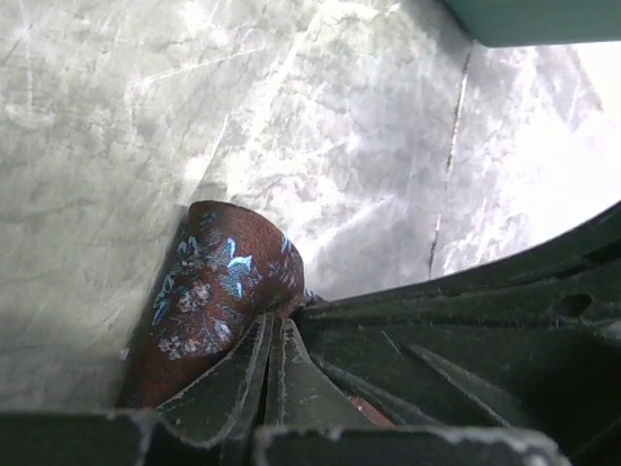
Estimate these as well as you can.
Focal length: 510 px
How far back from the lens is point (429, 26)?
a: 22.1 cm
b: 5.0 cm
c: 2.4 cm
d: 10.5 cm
a: 22.1 cm
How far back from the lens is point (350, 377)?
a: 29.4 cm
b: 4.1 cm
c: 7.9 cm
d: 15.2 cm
d: 15.2 cm
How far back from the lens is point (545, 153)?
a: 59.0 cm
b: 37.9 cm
b: 37.9 cm
